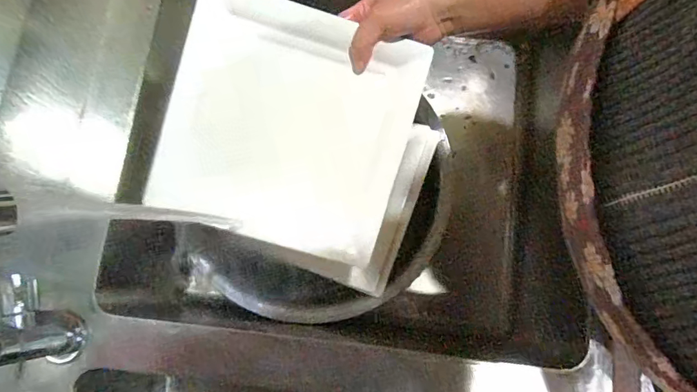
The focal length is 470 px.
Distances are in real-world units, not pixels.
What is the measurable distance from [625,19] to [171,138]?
418mm

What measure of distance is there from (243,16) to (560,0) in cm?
30.4

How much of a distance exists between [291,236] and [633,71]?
0.366 metres

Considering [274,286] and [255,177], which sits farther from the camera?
[274,286]

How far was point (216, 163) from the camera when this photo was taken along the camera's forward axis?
1.668ft

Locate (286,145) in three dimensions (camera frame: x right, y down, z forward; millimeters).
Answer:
(-67, -56, 520)

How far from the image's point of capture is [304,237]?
1.688 feet

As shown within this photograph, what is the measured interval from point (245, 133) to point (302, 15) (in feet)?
0.448

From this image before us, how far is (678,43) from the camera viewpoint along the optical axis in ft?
0.665

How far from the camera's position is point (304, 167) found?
1.718ft

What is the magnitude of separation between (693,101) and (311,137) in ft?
1.238

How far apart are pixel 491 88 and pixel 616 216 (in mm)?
612

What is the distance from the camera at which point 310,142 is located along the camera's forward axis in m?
0.522

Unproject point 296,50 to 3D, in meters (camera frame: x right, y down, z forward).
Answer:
(-0.054, -0.153, 0.494)

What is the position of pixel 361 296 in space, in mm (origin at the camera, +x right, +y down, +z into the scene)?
(18, 134, 637)

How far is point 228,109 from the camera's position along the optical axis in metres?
0.504

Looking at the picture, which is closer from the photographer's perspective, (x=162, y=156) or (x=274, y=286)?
(x=162, y=156)

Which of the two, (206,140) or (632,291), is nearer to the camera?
(632,291)

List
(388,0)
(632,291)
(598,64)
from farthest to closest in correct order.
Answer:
(388,0)
(598,64)
(632,291)

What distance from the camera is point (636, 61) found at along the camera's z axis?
0.224m

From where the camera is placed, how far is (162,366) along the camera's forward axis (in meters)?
0.626

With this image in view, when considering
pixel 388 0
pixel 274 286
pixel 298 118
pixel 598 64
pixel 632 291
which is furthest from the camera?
pixel 274 286

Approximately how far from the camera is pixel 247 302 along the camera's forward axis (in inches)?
24.56
